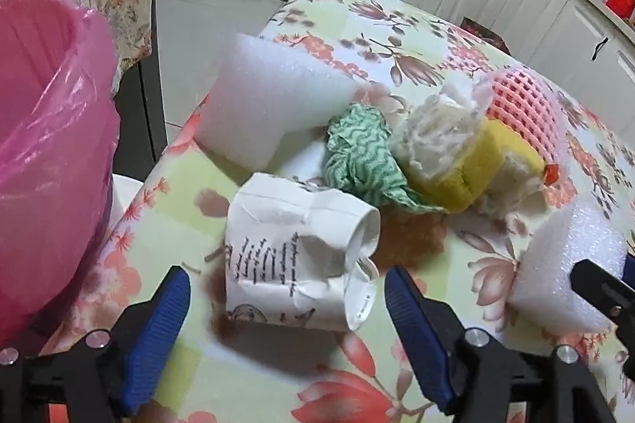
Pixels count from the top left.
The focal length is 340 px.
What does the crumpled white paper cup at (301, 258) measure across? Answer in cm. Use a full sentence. The width across the crumpled white paper cup at (301, 258) works out to 6.0 cm.
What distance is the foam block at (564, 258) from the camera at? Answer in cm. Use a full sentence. The depth of the foam block at (564, 258) is 14.2 cm.
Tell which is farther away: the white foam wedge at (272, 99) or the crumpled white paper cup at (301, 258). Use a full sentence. Of the white foam wedge at (272, 99) and the crumpled white paper cup at (301, 258), the camera is farther from the white foam wedge.
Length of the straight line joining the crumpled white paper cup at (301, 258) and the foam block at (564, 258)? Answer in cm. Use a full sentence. The estimated distance from the foam block at (564, 258) to the crumpled white paper cup at (301, 258) is 15.4 cm.
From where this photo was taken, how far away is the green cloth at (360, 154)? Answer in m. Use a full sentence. From the viewpoint of this photo, the green cloth at (360, 154) is 0.176 m away.
